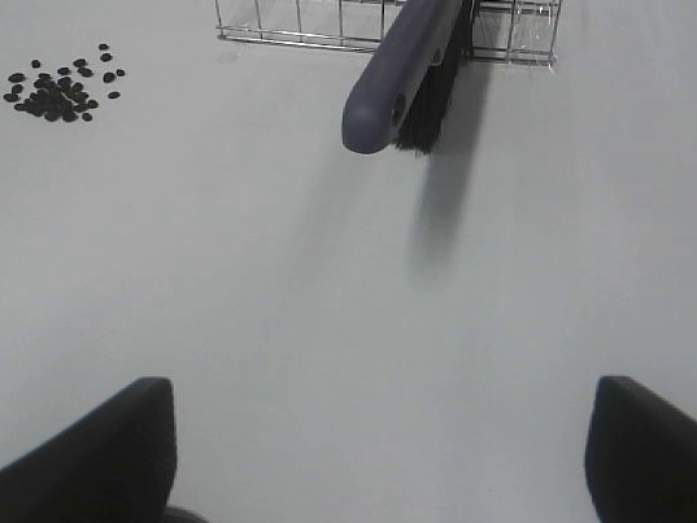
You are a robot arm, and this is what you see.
vertical gripper jog to the brush handle at (383, 94) in wrist frame = 3.0 cm up
the brush handle at (383, 94) offset left or right of the jaws = 0.6 cm right
